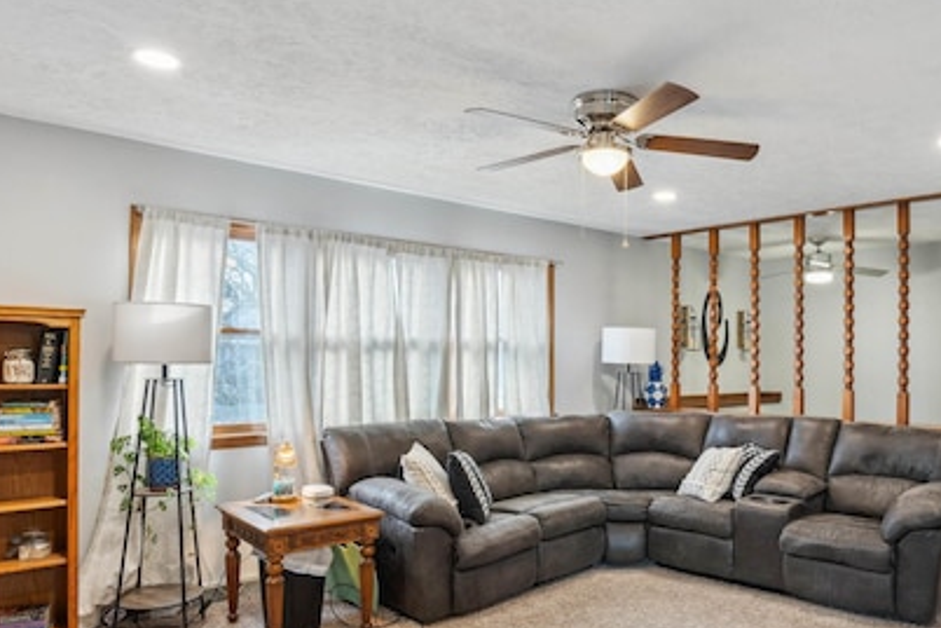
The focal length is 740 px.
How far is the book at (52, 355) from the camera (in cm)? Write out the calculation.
Opposite edges: (52, 328), (50, 383)
Real size: about 26.7 cm
Apparent size = sqrt((52 - 50)^2 + (383 - 328)^2) = 55 px
Depth = focal length * real size / apparent size = 740 * 26.7 / 55 = 359.2 cm
